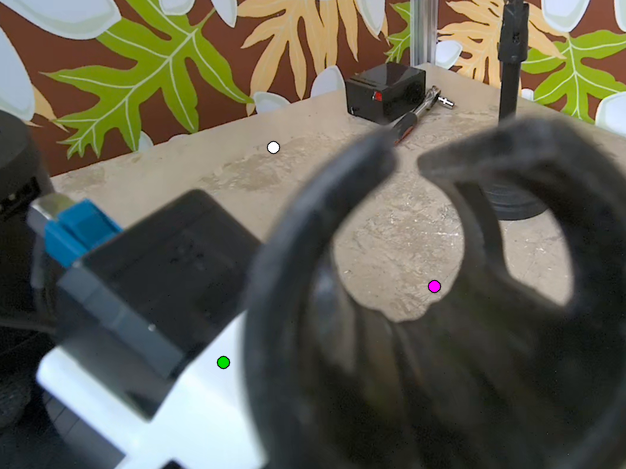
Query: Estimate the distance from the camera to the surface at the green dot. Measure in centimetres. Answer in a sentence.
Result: Its depth is about 7.4 cm.
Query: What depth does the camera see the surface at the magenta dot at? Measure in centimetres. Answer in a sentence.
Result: It's roughly 31.0 cm from the lens.
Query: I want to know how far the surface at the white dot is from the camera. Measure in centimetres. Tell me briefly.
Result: 52.7 cm, roughly.
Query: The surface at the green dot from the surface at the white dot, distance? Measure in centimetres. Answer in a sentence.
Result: That's roughly 47.1 cm.
